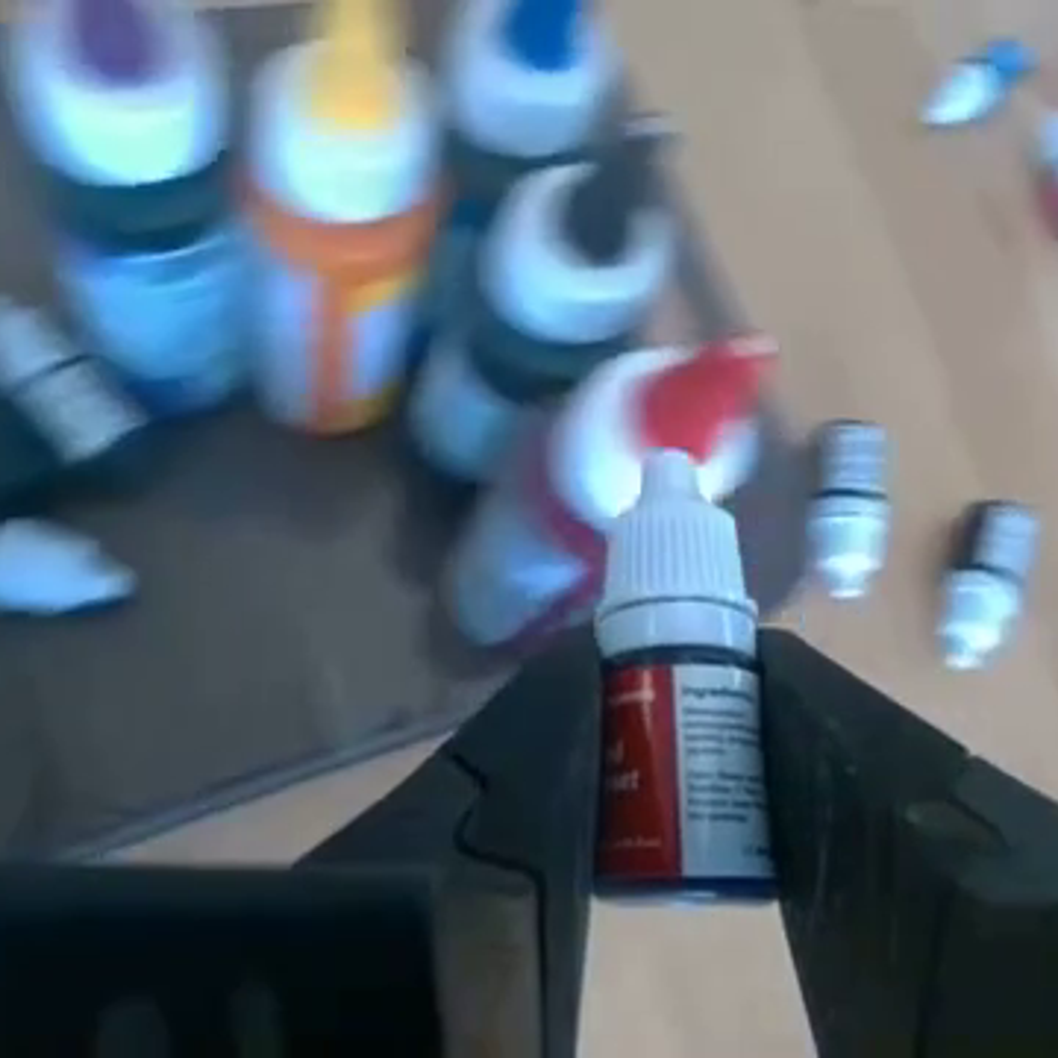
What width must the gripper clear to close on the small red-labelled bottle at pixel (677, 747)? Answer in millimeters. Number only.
15
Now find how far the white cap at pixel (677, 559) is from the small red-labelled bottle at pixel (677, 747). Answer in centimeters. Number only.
2.1
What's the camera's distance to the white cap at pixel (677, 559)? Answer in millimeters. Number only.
100
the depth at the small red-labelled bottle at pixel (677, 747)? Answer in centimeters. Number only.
8.9
